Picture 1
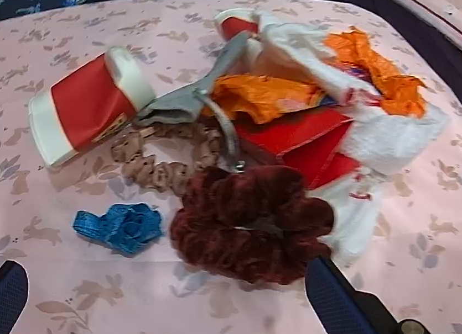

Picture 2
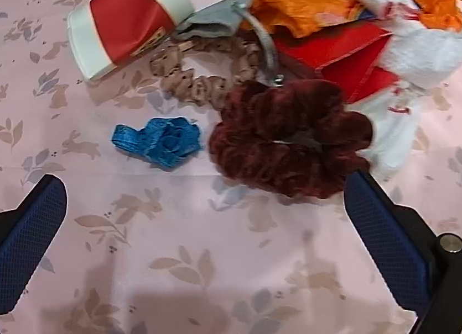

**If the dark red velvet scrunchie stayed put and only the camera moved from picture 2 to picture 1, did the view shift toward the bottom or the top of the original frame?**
the top

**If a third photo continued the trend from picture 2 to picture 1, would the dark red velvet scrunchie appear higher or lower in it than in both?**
lower

